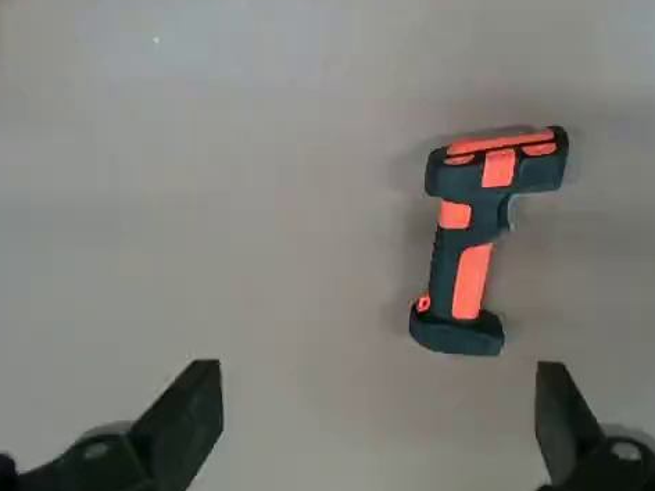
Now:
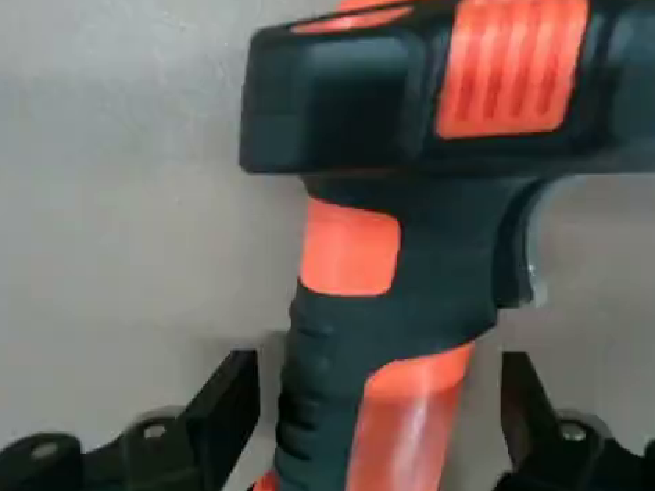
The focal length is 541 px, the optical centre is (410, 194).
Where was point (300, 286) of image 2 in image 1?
[438, 226]
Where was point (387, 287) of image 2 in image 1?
[467, 225]
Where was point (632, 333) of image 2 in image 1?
[550, 244]
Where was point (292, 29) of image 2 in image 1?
[443, 161]
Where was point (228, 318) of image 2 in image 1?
[403, 243]
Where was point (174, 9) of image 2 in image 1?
[386, 138]
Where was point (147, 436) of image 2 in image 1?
on the gripper
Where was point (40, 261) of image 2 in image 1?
[337, 225]
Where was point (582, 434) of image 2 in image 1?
on the gripper
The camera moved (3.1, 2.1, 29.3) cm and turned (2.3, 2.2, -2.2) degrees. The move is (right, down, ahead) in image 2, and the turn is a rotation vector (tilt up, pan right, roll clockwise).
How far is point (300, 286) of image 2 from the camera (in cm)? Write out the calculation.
Same point in image 1: (438, 226)
Lens distortion: small
With the camera's turn undone = (438, 226) rotated by (-2.3, -2.2, 2.2) degrees = (416, 248)
Shift in x = 416 - 300 = 116 px
Pixels from centre = 416 - 410 = 6 px
Depth = (focal length · move right - pixels from centre · move ahead) / shift = (541 · 3.1 - 6 · 29.3) / 116 = (1677.1 - 175.8) / 116 = 1501.3 / 116 = 12.9 cm
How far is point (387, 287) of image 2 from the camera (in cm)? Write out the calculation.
Same point in image 1: (467, 225)
Lens distortion: small
With the camera's turn undone = (467, 225) rotated by (-2.3, -2.2, 2.2) degrees = (445, 248)
Shift in x = 445 - 387 = 58 px
Pixels from centre = 445 - 410 = 35 px
Depth = (focal length · move right - pixels from centre · move ahead) / shift = (541 · 3.1 - 35 · 29.3) / 58 = (1677.1 - 1025.5) / 58 = 651.6 / 58 = 11.2 cm
